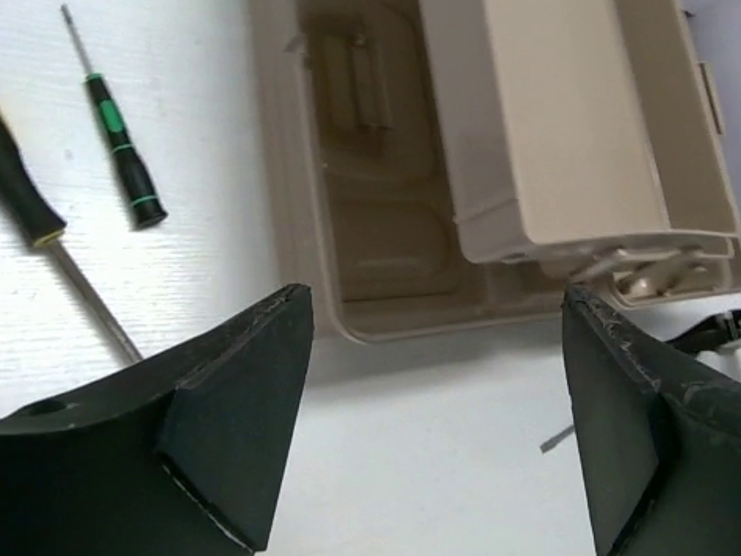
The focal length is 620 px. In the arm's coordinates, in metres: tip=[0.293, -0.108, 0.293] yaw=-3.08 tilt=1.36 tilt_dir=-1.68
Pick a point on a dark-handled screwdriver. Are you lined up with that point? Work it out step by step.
Dark-handled screwdriver: pixel (7, 185)
Where the gripper would land if lowered vertically: (147, 411)
Error right in the picture ≈ -0.096 m
Error up in the picture ≈ 0.105 m
Picture right, in the arm's axes = (cos(yaw), sin(yaw)) = (cos(-3.08), sin(-3.08)) = (-0.998, -0.062)
Picture up, in the arm's axes = (-sin(yaw), cos(yaw)) = (0.062, -0.998)
Move = error right × picture right + error up × picture up = -0.096 × (-0.998, -0.062) + 0.105 × (0.062, -0.998) = (0.102, -0.099) m
Goal = tip + move = (0.293, -0.108) + (0.102, -0.099) = (0.395, -0.207) m
Distance to move = √(0.102² + (-0.099)²) = 0.142 m
Lined up (within 0.02 m)? 0.142 ≥ 0.02, so no
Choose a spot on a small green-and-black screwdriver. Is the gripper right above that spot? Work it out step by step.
Small green-and-black screwdriver: pixel (116, 146)
Where the gripper would land if lowered vertically: (147, 411)
Error right in the picture ≈ -0.050 m
Error up in the picture ≈ 0.148 m
Picture right, in the arm's axes = (cos(yaw), sin(yaw)) = (cos(-3.08), sin(-3.08)) = (-0.998, -0.062)
Picture up, in the arm's axes = (-sin(yaw), cos(yaw)) = (0.062, -0.998)
Move = error right × picture right + error up × picture up = -0.050 × (-0.998, -0.062) + 0.148 × (0.062, -0.998) = (0.059, -0.145) m
Goal = tip + move = (0.293, -0.108) + (0.059, -0.145) = (0.352, -0.253) m
Distance to move = √(0.059² + (-0.145)²) = 0.157 m
Lined up (within 0.02 m)? 0.157 ≥ 0.02, so no
